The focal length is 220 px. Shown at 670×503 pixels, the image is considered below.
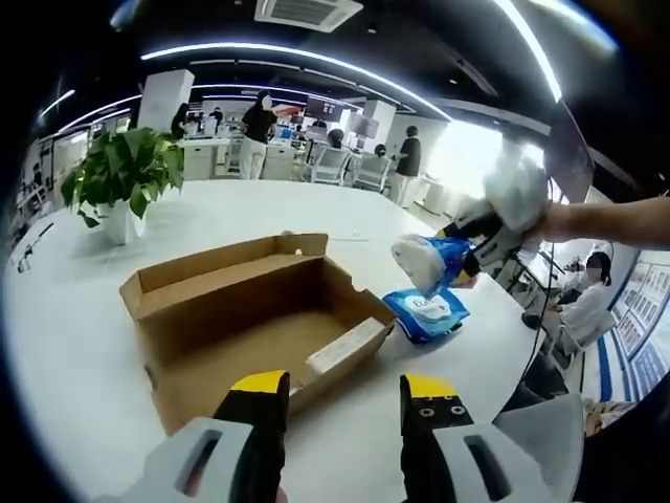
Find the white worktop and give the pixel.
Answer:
(73, 314)

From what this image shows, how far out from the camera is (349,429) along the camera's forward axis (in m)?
0.22

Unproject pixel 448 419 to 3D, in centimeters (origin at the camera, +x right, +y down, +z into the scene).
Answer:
(3.8, 5.4, 6.2)

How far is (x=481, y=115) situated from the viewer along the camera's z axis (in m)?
3.05

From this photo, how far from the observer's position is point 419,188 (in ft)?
12.60

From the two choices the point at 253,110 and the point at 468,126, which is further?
the point at 468,126

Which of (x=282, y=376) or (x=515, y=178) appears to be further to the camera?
(x=515, y=178)

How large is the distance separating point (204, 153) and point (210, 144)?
0.491ft

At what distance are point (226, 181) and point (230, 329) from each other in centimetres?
82.8

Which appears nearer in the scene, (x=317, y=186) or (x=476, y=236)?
(x=476, y=236)

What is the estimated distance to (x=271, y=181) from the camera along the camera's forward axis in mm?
953

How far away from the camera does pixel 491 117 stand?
2910mm

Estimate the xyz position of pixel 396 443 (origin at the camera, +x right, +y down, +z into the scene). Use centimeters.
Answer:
(6.5, 21.6, 21.2)

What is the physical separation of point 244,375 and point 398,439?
0.703ft

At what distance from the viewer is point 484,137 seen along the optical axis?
3.25 m

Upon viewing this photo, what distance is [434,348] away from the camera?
1.203 ft

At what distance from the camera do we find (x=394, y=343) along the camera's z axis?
0.36 m

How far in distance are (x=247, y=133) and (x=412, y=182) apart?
2.76 meters
